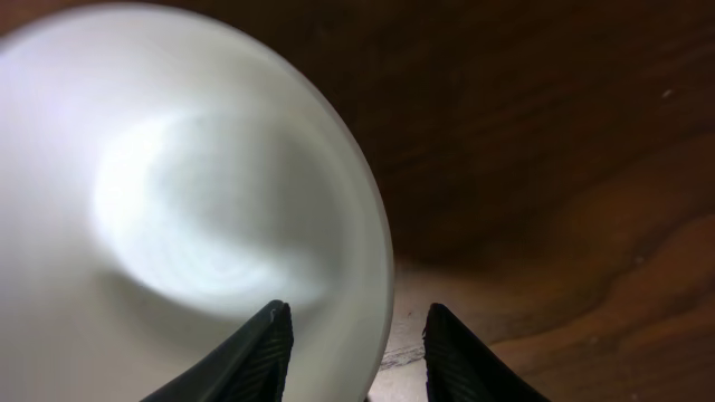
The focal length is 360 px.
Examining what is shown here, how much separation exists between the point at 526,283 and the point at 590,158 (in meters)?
0.046

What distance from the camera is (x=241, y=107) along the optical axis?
0.117m

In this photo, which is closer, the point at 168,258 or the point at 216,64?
the point at 216,64

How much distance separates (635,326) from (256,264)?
0.129 m

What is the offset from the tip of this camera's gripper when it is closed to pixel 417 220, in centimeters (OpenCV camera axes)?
(2.2, -2.8, 2.8)

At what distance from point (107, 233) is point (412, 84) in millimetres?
118

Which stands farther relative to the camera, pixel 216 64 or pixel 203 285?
pixel 203 285

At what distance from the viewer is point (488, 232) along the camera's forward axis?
121 millimetres

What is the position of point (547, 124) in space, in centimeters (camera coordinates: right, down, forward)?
(6.3, -2.4, 11.6)

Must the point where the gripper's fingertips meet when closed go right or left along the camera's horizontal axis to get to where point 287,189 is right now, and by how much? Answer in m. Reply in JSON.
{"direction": "left", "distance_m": 0.022}

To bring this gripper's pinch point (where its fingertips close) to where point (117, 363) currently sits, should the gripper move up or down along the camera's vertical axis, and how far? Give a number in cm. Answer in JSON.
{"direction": "down", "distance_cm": 2.1}

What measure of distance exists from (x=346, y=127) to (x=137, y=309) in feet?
0.326

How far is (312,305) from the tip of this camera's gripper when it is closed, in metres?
0.033

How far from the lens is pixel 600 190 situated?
0.117m

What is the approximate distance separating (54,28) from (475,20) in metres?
0.118

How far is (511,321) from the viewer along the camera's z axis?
0.406 feet

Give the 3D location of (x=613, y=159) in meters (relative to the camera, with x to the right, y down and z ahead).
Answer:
(0.083, -0.013, 0.115)

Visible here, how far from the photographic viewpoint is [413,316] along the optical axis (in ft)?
0.417

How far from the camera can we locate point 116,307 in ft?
0.419

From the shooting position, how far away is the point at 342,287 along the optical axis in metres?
0.122

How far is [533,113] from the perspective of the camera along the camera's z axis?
0.116 metres

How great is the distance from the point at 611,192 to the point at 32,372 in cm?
19.0

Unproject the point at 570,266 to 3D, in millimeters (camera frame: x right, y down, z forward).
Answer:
(72, 22, 120)

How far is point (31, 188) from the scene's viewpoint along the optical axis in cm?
11.3
